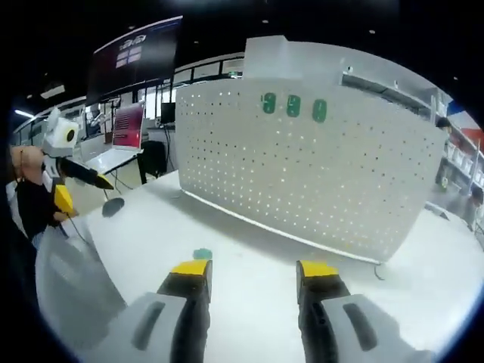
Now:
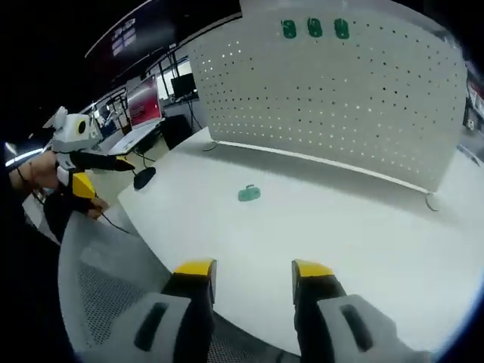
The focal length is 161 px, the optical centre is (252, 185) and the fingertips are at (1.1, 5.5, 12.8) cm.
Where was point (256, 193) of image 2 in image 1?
[209, 255]
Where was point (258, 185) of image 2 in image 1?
[211, 248]
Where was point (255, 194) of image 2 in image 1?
[206, 256]
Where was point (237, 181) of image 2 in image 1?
[193, 238]
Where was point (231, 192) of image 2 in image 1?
[186, 248]
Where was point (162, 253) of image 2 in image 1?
[120, 285]
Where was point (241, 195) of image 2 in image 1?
[195, 254]
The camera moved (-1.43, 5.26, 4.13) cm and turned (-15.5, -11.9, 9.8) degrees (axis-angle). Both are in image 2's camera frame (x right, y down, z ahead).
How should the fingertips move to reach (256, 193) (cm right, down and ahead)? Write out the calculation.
In image 1: (209, 255)
Lens distortion: too large to triangulate
Depth by eye ≈ 32.1 cm
Right of the camera = (x - centre x) × depth / focal length = (256 - 252) × 32.1 / 161 = 0.8 cm
Down from the camera = (y - centre y) × depth / focal length = (193 - 185) × 32.1 / 161 = 1.6 cm
From the fingertips = (right, down, depth) - fingertips = (0.8, 1.6, 32.1) - (1.1, 5.5, 12.8) = (-0.3, -3.9, 19.3) cm
Between the fingers? no
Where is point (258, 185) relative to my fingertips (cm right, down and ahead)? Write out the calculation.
In image 1: (211, 248)
Lens distortion: too large to triangulate
Depth by eye ≈ 34.5 cm
Right of the camera = (x - centre x) × depth / focal length = (258 - 252) × 34.5 / 161 = 1.3 cm
Down from the camera = (y - centre y) × depth / focal length = (185 - 185) × 34.5 / 161 = 0.0 cm
From the fingertips = (right, down, depth) - fingertips = (1.3, 0.0, 34.5) - (1.1, 5.5, 12.8) = (0.2, -5.5, 21.7) cm
Between the fingers? no
